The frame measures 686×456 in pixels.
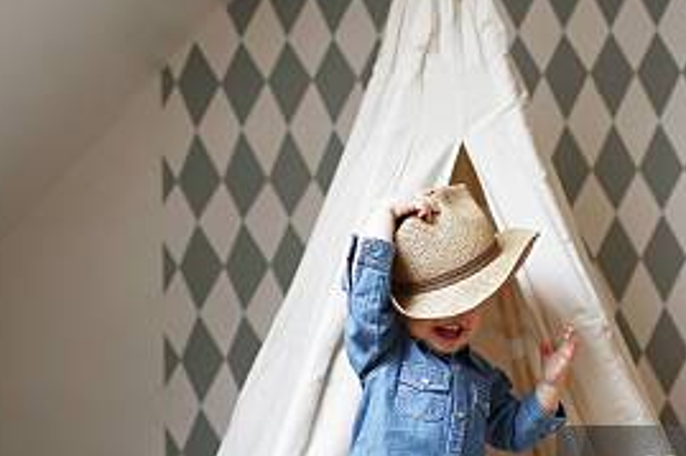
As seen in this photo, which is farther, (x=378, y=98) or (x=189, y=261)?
(x=189, y=261)

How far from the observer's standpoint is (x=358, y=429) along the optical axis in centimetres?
249

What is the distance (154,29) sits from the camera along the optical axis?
346cm

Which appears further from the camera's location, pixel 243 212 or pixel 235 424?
pixel 243 212

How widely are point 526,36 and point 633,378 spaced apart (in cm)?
124

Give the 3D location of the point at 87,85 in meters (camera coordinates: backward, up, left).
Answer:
(-3.36, 0.35, 0.62)

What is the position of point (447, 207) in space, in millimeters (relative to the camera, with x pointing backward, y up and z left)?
(-2499, 37, -194)

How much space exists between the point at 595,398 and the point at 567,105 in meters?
1.15

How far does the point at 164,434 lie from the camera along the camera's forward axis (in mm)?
3549

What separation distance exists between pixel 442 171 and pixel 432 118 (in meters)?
0.12

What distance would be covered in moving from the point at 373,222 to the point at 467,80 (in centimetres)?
47

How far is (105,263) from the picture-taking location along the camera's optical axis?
11.8 ft

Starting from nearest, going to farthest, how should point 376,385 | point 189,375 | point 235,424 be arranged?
point 376,385 → point 235,424 → point 189,375

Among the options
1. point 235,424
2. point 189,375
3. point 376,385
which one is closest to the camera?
point 376,385

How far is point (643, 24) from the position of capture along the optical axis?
357 cm

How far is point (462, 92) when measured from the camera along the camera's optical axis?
2795 mm

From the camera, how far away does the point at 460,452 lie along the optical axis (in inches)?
95.6

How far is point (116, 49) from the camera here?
336 centimetres

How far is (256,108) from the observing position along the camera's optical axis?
3.61 metres

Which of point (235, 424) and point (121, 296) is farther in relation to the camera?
point (121, 296)

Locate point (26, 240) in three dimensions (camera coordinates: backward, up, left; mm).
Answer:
(-3614, -36, 833)

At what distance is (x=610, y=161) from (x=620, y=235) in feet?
0.65

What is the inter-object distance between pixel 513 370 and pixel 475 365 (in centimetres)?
71
